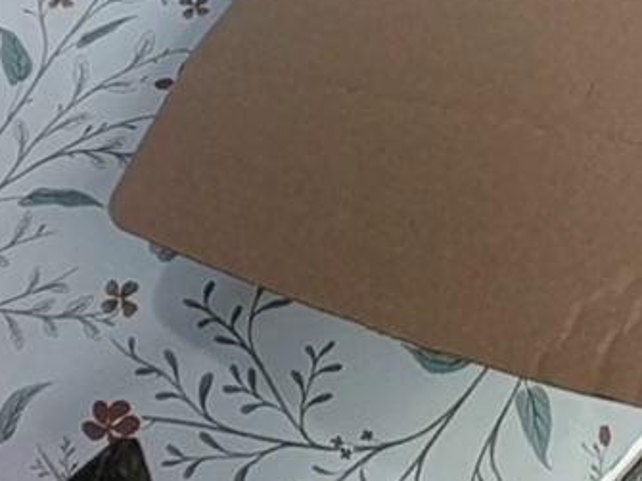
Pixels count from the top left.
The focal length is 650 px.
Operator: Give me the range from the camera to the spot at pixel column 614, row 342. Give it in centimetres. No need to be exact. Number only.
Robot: 11
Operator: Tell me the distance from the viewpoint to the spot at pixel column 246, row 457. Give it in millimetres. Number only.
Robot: 226
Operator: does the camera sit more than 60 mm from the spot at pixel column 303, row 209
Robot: yes
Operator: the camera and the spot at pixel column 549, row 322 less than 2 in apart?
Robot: no
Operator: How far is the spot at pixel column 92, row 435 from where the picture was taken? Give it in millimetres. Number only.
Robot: 220
